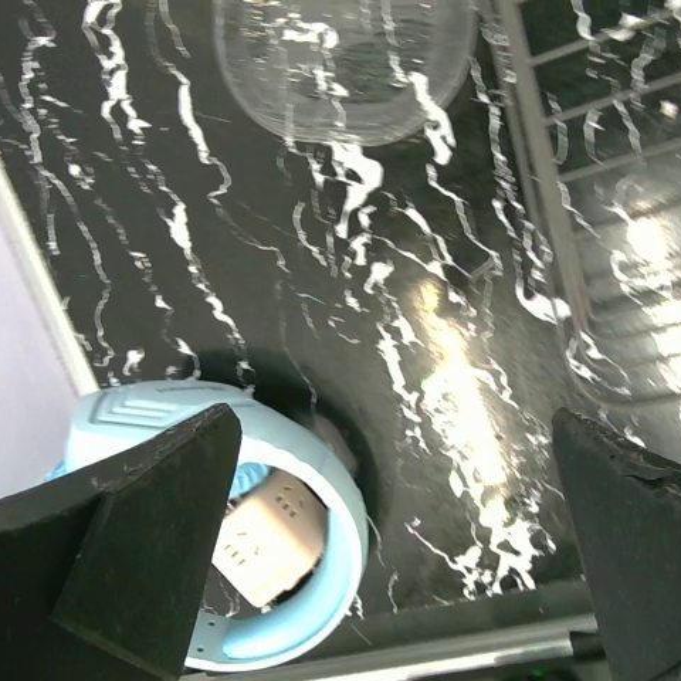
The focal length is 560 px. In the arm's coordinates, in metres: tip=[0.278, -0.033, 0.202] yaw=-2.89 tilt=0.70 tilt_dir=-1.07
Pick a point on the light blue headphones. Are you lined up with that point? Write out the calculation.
Light blue headphones: pixel (114, 417)
Spot straight below the gripper: (466, 318)
Error right in the picture ≈ -0.183 m
Error up in the picture ≈ -0.050 m
Picture right, in the arm's axes = (cos(yaw), sin(yaw)) = (cos(-2.89), sin(-2.89)) = (-0.969, -0.249)
Picture up, in the arm's axes = (-sin(yaw), cos(yaw)) = (0.249, -0.969)
Move = error right × picture right + error up × picture up = -0.183 × (-0.969, -0.249) + (-0.050) × (0.249, -0.969) = (0.165, 0.094) m
New position = tip + move = (0.278, -0.033) + (0.165, 0.094) = (0.443, 0.061) m
Length of the move = √(0.165² + 0.094²) = 0.190 m
Lined up (within 0.02 m)? 0.190 ≥ 0.02, so no
